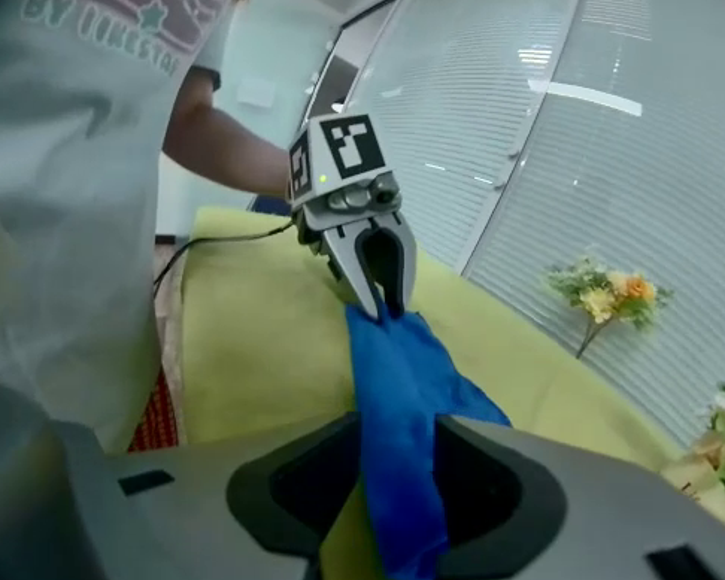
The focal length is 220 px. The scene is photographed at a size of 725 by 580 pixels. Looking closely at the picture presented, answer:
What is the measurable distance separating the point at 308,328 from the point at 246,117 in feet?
7.097

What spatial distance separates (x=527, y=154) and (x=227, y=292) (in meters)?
0.707

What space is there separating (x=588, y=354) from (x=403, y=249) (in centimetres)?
50.1

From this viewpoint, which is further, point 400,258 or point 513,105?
point 513,105

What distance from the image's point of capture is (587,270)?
0.325 metres

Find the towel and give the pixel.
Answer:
[400, 416]

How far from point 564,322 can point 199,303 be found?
0.647 m

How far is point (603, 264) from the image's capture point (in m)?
0.313

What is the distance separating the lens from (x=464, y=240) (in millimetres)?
611

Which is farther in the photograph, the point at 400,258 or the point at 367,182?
the point at 400,258

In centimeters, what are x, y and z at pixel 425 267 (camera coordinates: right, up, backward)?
(15.5, 5.6, -54.0)

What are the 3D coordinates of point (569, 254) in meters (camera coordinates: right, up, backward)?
(0.467, 0.090, -0.389)

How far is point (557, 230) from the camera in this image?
1.344 feet

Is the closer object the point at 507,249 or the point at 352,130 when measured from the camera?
the point at 352,130

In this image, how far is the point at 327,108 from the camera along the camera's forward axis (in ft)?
6.013

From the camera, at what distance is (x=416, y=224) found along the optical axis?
29.91 inches

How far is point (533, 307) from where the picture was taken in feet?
1.509

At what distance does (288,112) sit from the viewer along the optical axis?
168.4 centimetres
